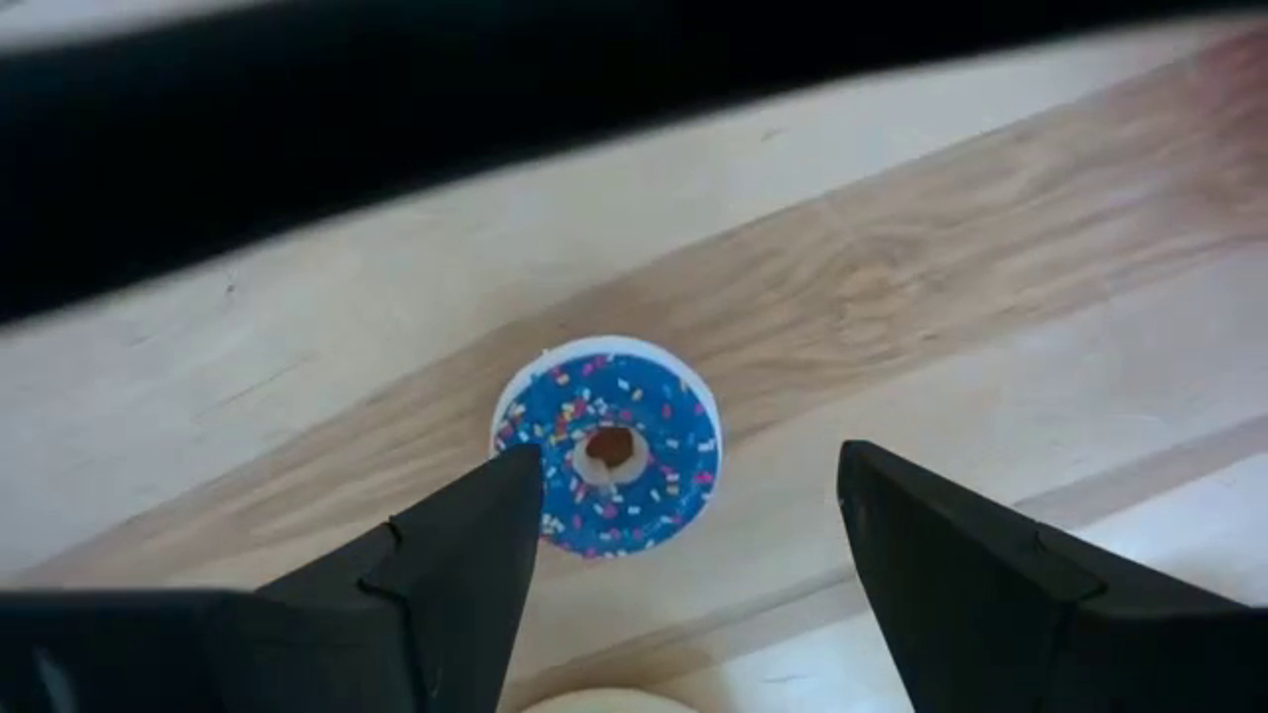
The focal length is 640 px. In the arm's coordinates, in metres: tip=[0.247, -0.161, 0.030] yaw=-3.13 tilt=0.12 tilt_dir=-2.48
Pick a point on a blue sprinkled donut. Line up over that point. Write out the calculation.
Blue sprinkled donut: pixel (605, 383)
Spot straight below the gripper: (675, 418)
Offset right in the picture ≈ -0.015 m
Offset up in the picture ≈ 0.008 m
Picture right, in the arm's axes = (cos(yaw), sin(yaw)) = (cos(-3.13), sin(-3.13)) = (-1.000, -0.012)
Picture up, in the arm's axes = (-sin(yaw), cos(yaw)) = (0.012, -1.000)
Move = offset right * picture right + offset up * picture up = -0.015 * (-1.000, -0.012) + 0.008 * (0.012, -1.000) = (0.015, -0.008) m
New position = tip + move = (0.247, -0.161) + (0.015, -0.008) = (0.262, -0.169) m
Length of the move = sqrt(0.015^2 + (-0.008)^2) = 0.017 m
Lined up already (within 0.02 m)? 0.017 < 0.02, so yes
